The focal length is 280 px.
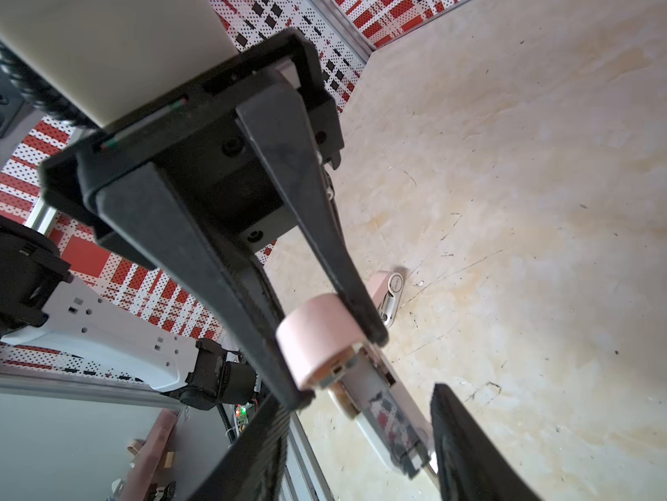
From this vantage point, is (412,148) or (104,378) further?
(104,378)

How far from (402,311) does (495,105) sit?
10.79 inches

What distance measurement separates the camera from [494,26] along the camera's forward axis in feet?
1.302

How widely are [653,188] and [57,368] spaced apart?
1033mm

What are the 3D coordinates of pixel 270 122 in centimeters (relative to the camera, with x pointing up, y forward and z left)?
(3.7, 8.6, 1.9)

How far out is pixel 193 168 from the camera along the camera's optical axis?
0.097m

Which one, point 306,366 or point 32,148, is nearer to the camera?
point 306,366

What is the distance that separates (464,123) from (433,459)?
15.58 inches

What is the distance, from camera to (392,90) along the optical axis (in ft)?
1.867

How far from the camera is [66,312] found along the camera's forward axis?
1.047 feet

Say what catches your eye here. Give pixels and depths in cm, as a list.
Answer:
- metal channel (388, 416): 8.3 cm
- stapler (318, 343): 7.2 cm

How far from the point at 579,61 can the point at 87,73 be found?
40.6 centimetres

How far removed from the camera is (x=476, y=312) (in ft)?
0.871

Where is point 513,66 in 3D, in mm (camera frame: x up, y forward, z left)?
(225, 341, -236)

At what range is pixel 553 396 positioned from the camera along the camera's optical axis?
19.7 centimetres

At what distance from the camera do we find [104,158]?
0.090 meters

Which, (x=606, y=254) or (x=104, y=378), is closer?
(x=606, y=254)

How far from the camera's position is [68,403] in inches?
27.60
